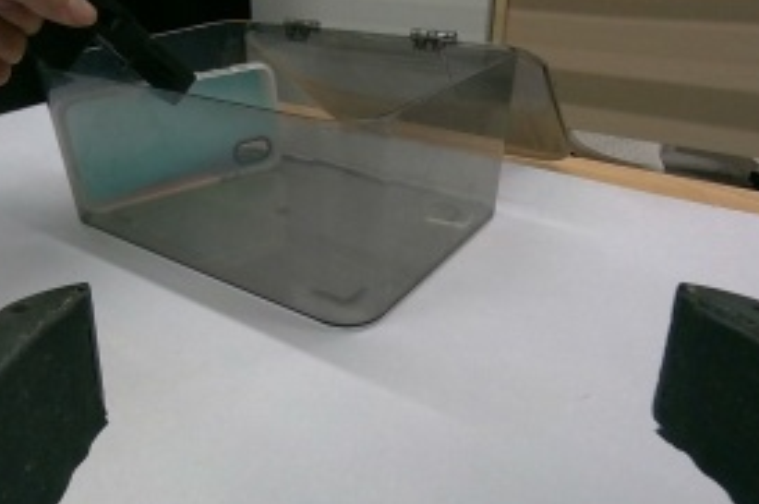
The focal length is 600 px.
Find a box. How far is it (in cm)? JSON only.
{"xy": [300, 178], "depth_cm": 24.7}
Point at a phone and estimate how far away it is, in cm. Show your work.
Location: (153, 145)
Edge pixels: (164, 95), (185, 187)
Size in pixels = √((185 − 164)² + (187 − 95)²) = 94 px
Real size ≈ 4.4 cm
Depth = focal length × real size / size in pixels = 600 × 4.4 / 94 = 28.1 cm
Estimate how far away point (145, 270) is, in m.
0.329
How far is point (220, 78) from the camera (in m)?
0.400
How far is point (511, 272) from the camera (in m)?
0.317
